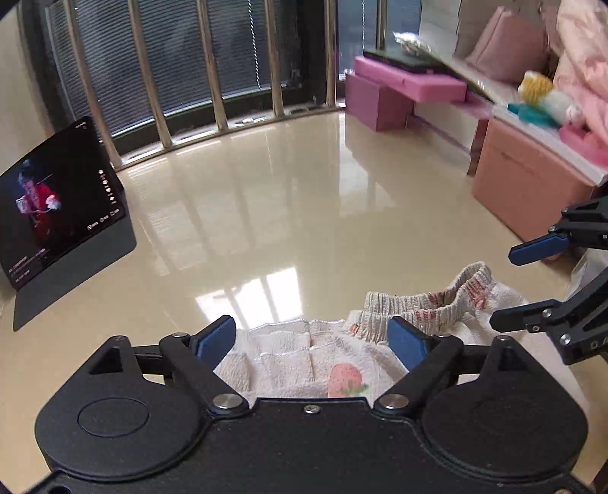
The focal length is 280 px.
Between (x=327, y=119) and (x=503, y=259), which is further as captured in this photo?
(x=327, y=119)

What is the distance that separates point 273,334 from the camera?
0.840 ft

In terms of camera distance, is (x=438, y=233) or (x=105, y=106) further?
(x=105, y=106)

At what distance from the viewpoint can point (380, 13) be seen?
1.470ft

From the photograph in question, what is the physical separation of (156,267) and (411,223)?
32.7 cm

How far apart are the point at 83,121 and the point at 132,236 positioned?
214 millimetres

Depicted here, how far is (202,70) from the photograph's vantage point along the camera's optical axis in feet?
1.543

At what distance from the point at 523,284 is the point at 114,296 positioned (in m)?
0.500

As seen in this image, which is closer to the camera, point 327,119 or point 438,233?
point 438,233

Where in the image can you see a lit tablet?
(57,198)

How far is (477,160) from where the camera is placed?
16.04 inches

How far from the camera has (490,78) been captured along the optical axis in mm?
361

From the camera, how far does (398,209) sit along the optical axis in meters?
0.364

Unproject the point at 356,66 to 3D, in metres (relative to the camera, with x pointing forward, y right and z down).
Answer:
(0.507, 0.098, -0.391)

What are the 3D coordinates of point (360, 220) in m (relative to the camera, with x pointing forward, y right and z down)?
(0.353, 0.063, -0.037)

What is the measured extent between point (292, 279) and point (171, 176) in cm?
32.7

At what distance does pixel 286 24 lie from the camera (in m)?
0.479

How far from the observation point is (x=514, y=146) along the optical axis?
27.6 centimetres
